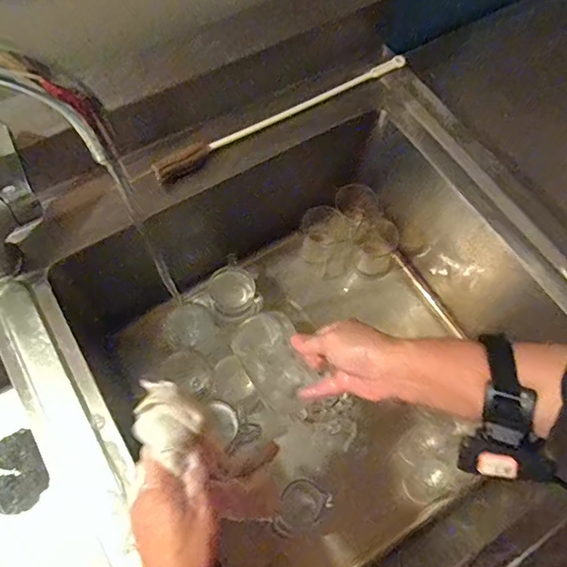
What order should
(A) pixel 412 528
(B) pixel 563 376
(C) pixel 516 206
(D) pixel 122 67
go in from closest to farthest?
(B) pixel 563 376
(D) pixel 122 67
(C) pixel 516 206
(A) pixel 412 528

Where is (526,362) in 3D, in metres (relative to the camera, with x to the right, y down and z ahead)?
(0.191, 0.062, 0.391)

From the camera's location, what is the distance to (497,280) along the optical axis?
68.6 cm

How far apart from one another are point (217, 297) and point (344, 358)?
41.8 centimetres

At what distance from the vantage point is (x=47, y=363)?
539 millimetres

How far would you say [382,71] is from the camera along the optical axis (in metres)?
0.734

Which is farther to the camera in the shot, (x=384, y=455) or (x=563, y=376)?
(x=384, y=455)

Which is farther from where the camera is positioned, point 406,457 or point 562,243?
point 406,457

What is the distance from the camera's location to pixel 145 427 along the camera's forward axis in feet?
1.369

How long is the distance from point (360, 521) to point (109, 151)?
62.5 centimetres

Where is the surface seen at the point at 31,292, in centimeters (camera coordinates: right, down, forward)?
(-29.1, 1.1, 57.4)

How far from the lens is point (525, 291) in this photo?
0.641m

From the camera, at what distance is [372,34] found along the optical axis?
0.741 m

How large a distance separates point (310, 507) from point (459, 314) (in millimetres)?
380

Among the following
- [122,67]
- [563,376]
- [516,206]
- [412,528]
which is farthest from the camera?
[412,528]

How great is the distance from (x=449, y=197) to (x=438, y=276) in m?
0.165

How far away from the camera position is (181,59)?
2.086 feet

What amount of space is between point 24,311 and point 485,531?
2.195ft

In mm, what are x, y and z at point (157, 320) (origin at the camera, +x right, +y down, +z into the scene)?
(-202, 59, 803)

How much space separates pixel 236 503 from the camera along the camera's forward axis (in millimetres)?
712

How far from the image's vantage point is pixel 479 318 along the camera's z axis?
0.762 metres

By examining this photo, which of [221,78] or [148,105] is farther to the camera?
[221,78]

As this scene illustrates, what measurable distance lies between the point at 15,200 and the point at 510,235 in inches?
23.06
